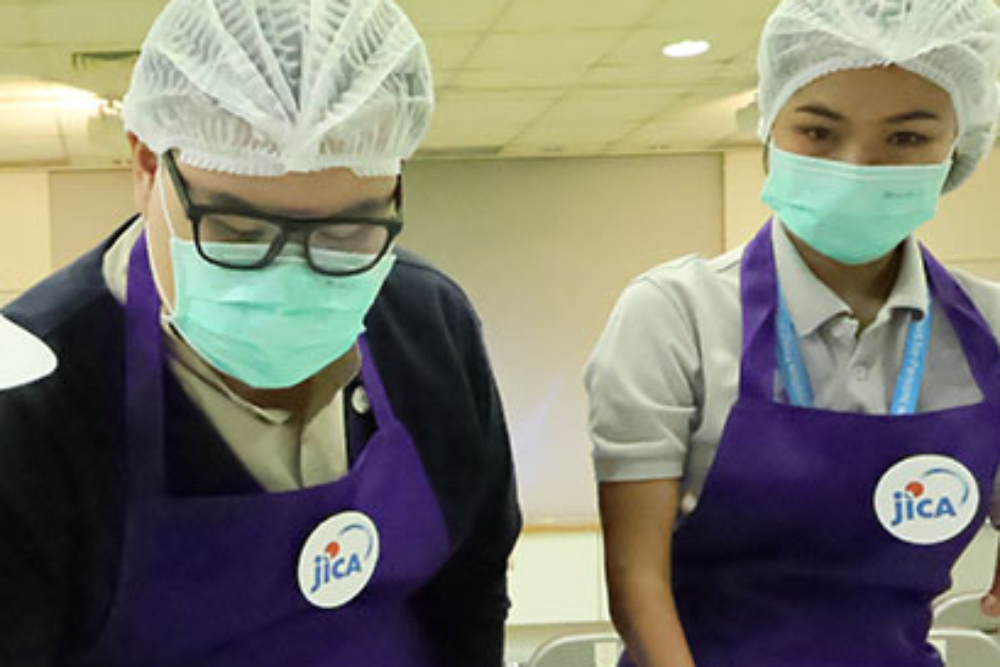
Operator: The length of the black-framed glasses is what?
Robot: 0.14 m
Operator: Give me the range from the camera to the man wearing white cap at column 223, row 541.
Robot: 1.39 m
